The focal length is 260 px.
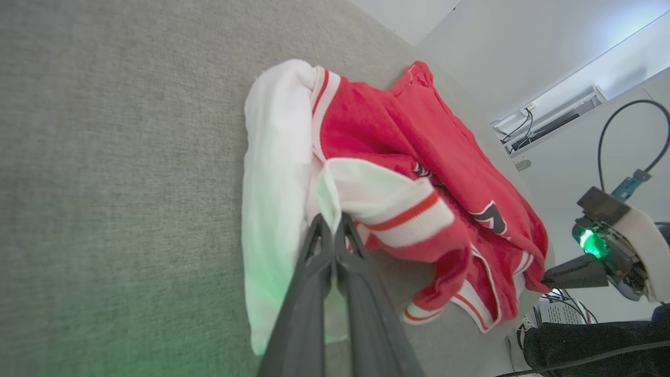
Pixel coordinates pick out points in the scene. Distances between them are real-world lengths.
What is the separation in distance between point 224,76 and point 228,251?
0.095 meters

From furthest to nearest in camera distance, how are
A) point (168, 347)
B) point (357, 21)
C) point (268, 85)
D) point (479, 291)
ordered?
point (357, 21), point (479, 291), point (268, 85), point (168, 347)

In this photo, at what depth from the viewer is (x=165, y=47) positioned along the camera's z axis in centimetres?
13.1

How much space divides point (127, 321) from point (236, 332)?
0.126 feet

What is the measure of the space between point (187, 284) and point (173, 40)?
123mm

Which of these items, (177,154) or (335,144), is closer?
(177,154)

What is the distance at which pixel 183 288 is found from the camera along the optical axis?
97 mm

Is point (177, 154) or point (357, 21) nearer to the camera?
point (177, 154)

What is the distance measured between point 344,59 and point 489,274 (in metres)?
0.223

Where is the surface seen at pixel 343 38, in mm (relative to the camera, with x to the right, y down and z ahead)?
(8, -132, 248)

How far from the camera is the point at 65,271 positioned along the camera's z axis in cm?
8.0

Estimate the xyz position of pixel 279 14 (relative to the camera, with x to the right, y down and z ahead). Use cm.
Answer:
(-4.4, -12.8, 20.4)

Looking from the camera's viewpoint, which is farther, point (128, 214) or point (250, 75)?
point (250, 75)

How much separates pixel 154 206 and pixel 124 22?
0.098m

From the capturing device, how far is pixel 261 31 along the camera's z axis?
181mm

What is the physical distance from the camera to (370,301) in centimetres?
6.3

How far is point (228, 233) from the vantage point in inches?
4.45

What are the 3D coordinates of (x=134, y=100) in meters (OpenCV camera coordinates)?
(-0.088, -0.033, 0.112)

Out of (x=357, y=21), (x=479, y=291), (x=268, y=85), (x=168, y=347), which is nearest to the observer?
(x=168, y=347)

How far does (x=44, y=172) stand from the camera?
0.085 m

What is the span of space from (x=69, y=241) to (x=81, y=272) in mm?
11

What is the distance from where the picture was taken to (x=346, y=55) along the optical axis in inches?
9.35

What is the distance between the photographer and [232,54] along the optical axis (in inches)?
6.07
